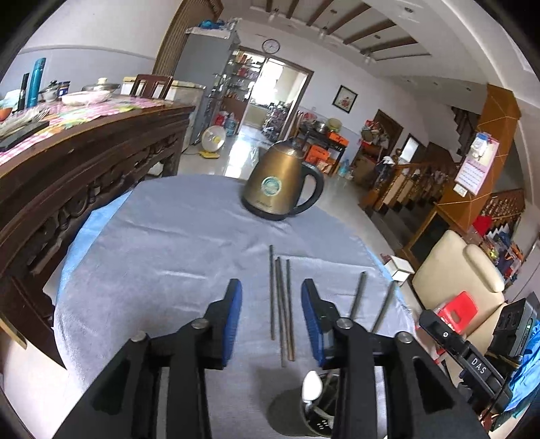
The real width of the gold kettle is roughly twenty-one centimetres.
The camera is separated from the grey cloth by thirty-seven centimetres.
